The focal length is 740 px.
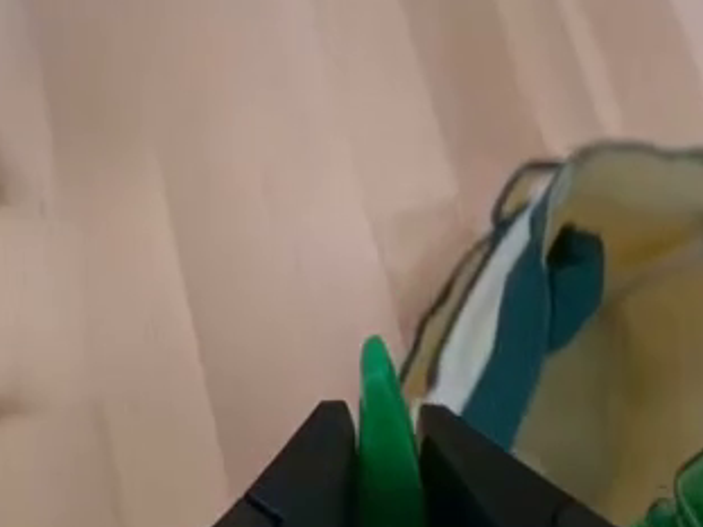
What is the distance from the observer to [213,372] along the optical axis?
331 millimetres

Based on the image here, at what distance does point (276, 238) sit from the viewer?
350 mm

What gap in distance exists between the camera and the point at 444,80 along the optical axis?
380mm

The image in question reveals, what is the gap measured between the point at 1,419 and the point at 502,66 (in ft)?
0.974

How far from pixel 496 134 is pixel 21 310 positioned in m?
0.244

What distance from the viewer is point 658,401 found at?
0.342 m

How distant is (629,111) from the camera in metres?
0.386

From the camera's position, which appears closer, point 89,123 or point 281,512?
point 281,512

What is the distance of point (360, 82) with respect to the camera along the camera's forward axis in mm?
375

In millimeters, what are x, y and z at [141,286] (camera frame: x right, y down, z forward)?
(-98, 11, 337)

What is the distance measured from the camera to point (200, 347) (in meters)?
0.333

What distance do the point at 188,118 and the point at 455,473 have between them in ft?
1.016

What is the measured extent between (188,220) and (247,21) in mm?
109

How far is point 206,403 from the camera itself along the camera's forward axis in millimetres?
327

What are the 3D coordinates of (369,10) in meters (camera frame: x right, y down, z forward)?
(0.009, -0.129, 0.386)

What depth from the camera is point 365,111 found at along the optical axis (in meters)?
0.371

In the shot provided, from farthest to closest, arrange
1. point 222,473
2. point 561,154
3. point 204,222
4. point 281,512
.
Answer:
point 561,154
point 204,222
point 222,473
point 281,512

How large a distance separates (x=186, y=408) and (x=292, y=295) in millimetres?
71

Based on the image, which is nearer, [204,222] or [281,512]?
[281,512]

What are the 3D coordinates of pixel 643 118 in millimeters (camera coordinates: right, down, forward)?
(148, -73, 386)

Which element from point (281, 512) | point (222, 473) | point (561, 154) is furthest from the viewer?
point (561, 154)

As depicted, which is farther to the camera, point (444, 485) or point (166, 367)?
point (166, 367)

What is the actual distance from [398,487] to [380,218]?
0.269 m
